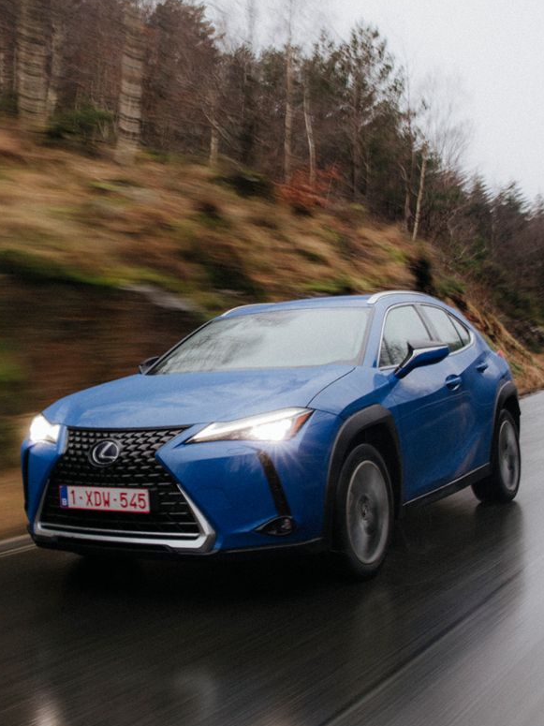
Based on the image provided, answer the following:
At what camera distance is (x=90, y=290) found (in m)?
9.70

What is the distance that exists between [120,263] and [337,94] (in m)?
26.7

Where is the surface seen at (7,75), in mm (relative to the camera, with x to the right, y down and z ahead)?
(-6086, -6602, 20421)

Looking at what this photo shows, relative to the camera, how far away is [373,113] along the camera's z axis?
1433 inches

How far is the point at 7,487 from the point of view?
23.1ft

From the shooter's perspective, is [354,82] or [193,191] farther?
[354,82]

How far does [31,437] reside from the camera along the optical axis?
4737mm

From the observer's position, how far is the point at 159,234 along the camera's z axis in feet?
41.2

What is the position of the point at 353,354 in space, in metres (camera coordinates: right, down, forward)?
(0.47, -0.05, 5.13)

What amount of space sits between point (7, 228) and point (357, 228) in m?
12.6

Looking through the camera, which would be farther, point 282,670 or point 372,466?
point 372,466

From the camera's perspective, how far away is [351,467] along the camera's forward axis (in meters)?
4.51

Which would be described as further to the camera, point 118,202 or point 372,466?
point 118,202

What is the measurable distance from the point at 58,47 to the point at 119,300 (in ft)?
50.2

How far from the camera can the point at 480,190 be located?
172 ft

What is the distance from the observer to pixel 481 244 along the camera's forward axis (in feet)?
149

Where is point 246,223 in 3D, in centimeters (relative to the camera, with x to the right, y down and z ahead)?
(-46, -255, 1626)

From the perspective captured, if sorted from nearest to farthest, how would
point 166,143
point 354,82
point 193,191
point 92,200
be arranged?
point 92,200 < point 193,191 < point 166,143 < point 354,82

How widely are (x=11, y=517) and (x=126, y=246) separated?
225 inches

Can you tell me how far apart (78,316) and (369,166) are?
29220mm

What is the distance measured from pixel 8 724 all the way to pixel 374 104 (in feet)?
117

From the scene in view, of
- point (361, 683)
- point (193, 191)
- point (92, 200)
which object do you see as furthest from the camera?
point (193, 191)

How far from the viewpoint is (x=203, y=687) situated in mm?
3264
